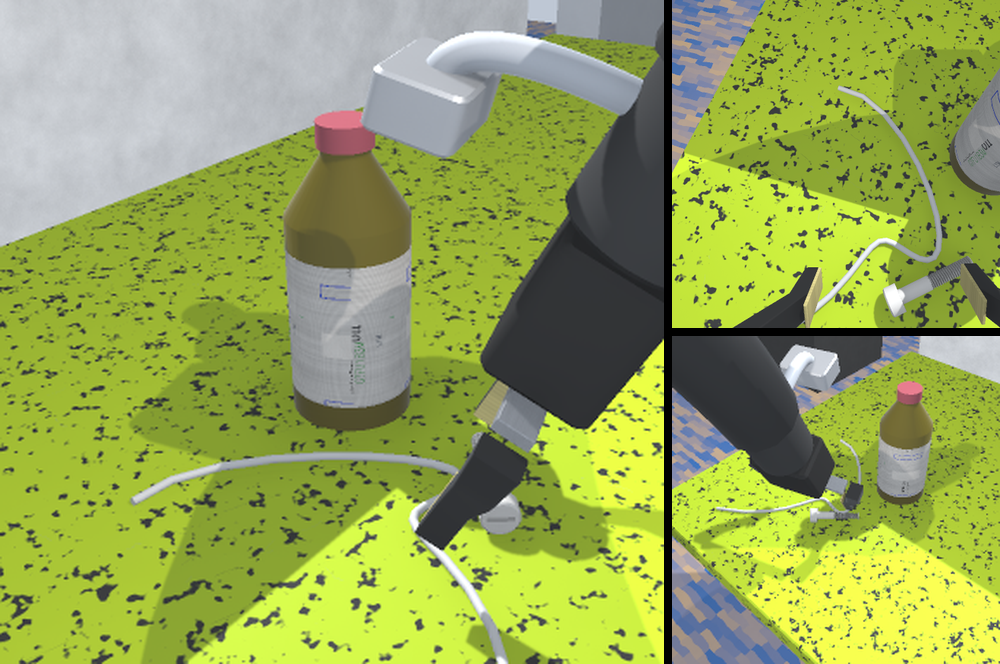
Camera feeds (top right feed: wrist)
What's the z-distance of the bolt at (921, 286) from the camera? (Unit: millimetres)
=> Depth: 150 mm.
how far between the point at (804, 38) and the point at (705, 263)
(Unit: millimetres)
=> About 212 mm, straight-line.
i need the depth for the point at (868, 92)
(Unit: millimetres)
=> Somewhere near 220 mm.
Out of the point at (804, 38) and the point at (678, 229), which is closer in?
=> The point at (678, 229) is closer to the camera.
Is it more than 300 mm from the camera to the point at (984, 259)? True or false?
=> false
